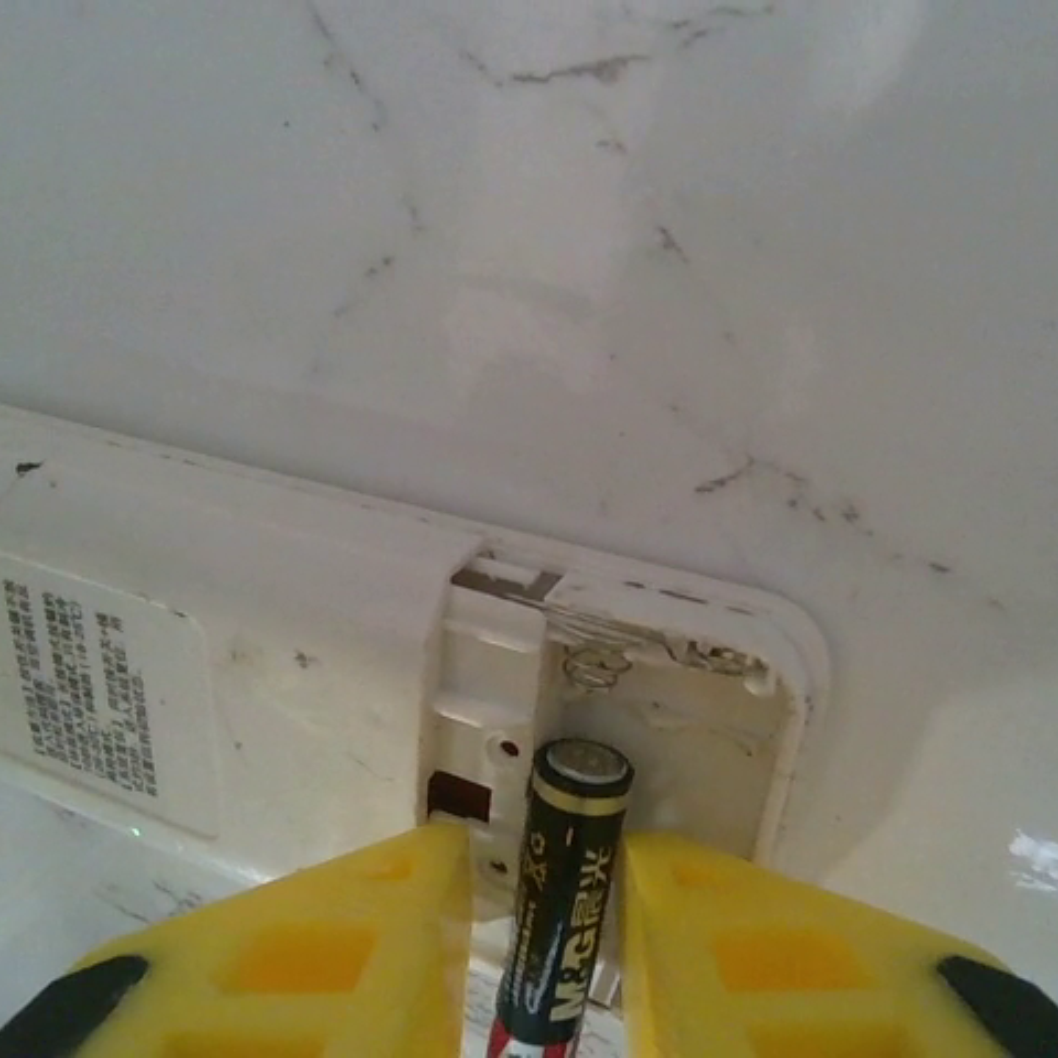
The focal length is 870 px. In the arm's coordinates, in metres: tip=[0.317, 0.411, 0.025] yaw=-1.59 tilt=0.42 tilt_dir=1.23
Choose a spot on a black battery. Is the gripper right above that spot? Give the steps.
Black battery: pixel (571, 880)
Spot straight below the gripper: (545, 871)
Error right in the image: about 0.005 m
Error up in the image: about 0.004 m
Image right, in the arm's axes = (cos(yaw), sin(yaw)) = (cos(-1.59), sin(-1.59)) = (-0.019, -1.000)
Image up, in the arm's axes = (-sin(yaw), cos(yaw)) = (1.000, -0.019)
Move = error right * image right + error up * image up = 0.005 * (-0.019, -1.000) + 0.004 * (1.000, -0.019) = (0.004, -0.005) m
Target = tip + move = (0.317, 0.411) + (0.004, -0.005) = (0.321, 0.406) m
Distance to move = sqrt(0.004^2 + (-0.005)^2) = 0.006 m
Lined up (within 0.02 m)? 0.006 < 0.02, so yes
